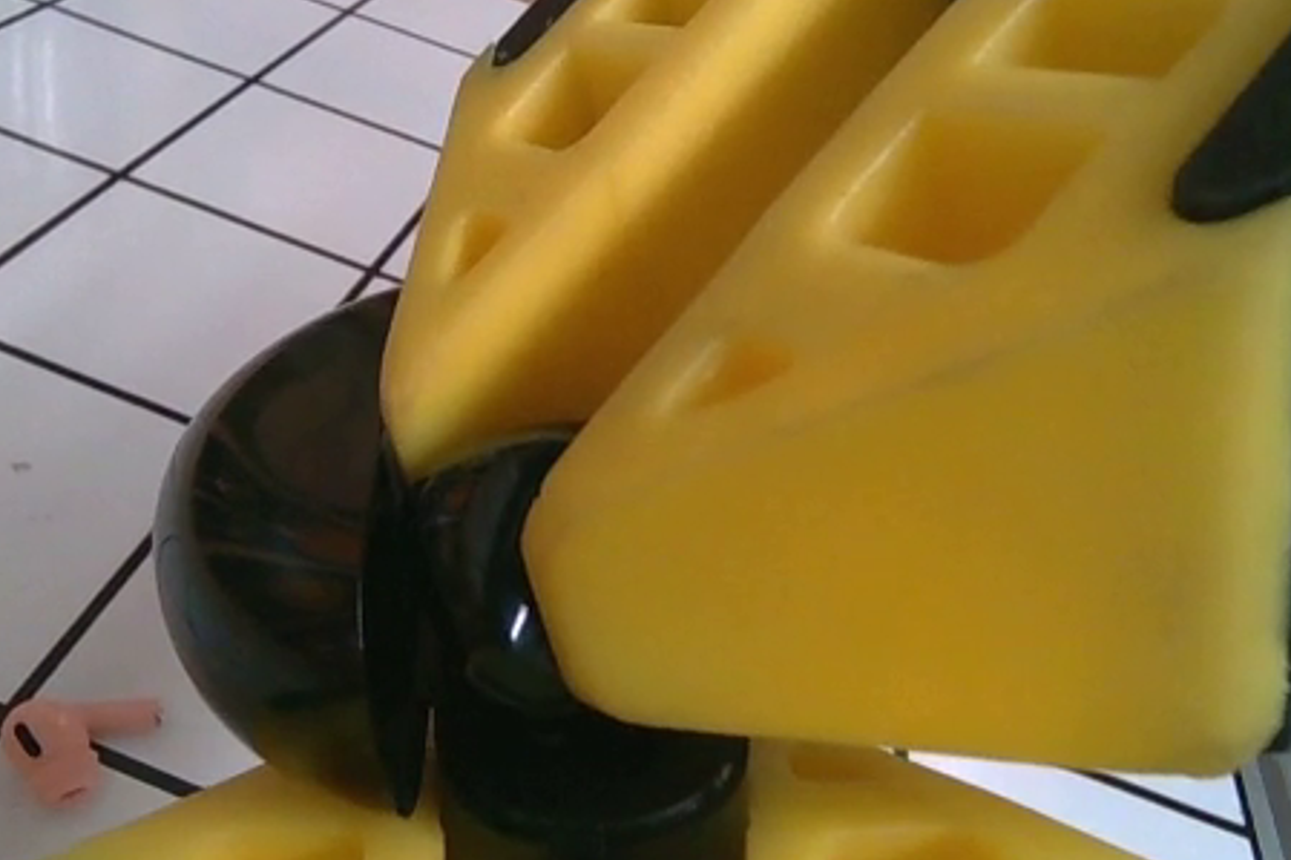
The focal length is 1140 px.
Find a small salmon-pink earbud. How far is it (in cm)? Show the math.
Pixel: (47, 734)
Edge pixels: (80, 703), (80, 798)
Apparent span = 798 − 703 = 95 px
True span ≈ 1.9 cm
Distance = focal length × true span / apparent span = 1140 × 1.9 / 95 = 22.8 cm
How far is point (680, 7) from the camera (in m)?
0.089
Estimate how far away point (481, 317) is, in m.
0.072
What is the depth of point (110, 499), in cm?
29.6
